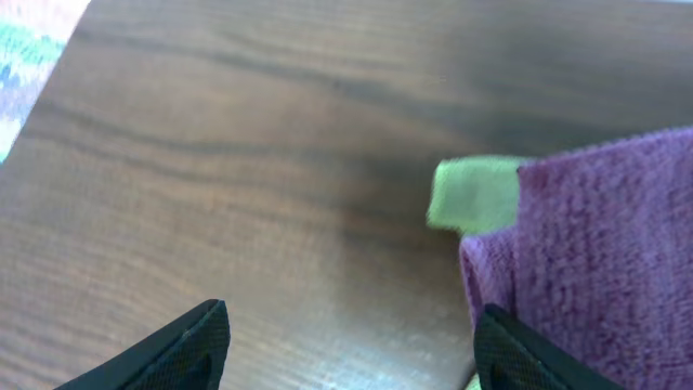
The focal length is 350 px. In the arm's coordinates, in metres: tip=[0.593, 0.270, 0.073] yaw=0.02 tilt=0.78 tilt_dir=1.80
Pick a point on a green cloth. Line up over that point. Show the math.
Green cloth: at (472, 209)
Going straight down, the gripper lands at: (377, 314)
Gap right in the picture ≈ 0.045 m
Gap up in the picture ≈ 0.045 m
Picture right, in the arm's axes = (cos(yaw), sin(yaw)) = (cos(0.02), sin(0.02)) = (1.000, 0.020)
Picture up, in the arm's axes = (-sin(yaw), cos(yaw)) = (-0.020, 1.000)
Move = gap right · picture right + gap up · picture up = 0.045 · (1.000, 0.020) + 0.045 · (-0.020, 1.000) = (0.044, 0.046) m
New position = tip + move = (0.593, 0.270) + (0.044, 0.046) = (0.637, 0.316) m
Length of the move = √(0.044² + 0.046²) = 0.064 m
Lined up before moving (within 0.02 m)? 0.064 ≥ 0.02, so no
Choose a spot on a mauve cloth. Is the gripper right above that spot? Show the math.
Mauve cloth: at (586, 270)
Going straight down, the gripper lands at: (377, 314)
Gap right in the picture ≈ 0.062 m
Gap up in the picture ≈ 0.013 m
Picture right, in the arm's axes = (cos(yaw), sin(yaw)) = (cos(0.02), sin(0.02)) = (1.000, 0.020)
Picture up, in the arm's axes = (-sin(yaw), cos(yaw)) = (-0.020, 1.000)
Move = gap right · picture right + gap up · picture up = 0.062 · (1.000, 0.020) + 0.013 · (-0.020, 1.000) = (0.062, 0.014) m
New position = tip + move = (0.593, 0.270) + (0.062, 0.014) = (0.655, 0.284) m
Length of the move = √(0.062² + 0.014²) = 0.064 m
Lined up (within 0.02 m)? 0.064 ≥ 0.02, so no
